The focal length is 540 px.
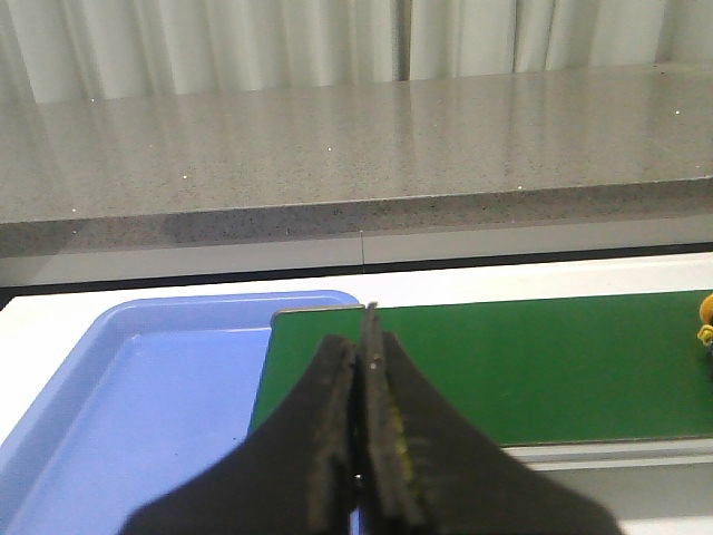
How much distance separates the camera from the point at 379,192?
2.022 feet

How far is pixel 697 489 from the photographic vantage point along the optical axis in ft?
1.149

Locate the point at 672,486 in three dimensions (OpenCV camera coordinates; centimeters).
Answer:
(19.9, 15.4, 34.8)

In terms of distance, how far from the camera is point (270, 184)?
26.02 inches

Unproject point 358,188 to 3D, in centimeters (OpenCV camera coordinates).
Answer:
(0.1, -6.2, 63.0)

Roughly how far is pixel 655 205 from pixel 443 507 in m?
0.633

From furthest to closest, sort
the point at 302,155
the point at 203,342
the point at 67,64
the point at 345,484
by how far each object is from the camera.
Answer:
the point at 67,64
the point at 302,155
the point at 203,342
the point at 345,484

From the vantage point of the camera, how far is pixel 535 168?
65.3 cm

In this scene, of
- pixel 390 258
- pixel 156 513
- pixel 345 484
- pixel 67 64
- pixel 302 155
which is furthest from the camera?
pixel 67 64

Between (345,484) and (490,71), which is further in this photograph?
(490,71)

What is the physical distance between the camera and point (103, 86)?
108.2cm

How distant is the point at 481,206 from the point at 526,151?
155 millimetres

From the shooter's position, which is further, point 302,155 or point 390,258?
point 302,155

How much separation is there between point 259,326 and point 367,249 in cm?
15.7

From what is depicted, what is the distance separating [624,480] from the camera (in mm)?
336

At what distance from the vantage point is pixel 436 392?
89 mm

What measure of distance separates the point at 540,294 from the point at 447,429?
53.4cm

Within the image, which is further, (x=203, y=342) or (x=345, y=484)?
(x=203, y=342)

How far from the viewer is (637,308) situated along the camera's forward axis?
435 mm

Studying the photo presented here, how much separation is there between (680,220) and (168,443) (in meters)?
0.570

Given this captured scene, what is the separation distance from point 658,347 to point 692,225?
293mm

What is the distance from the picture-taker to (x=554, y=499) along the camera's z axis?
6.3 centimetres

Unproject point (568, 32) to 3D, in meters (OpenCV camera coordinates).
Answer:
(0.411, -0.408, 1.072)
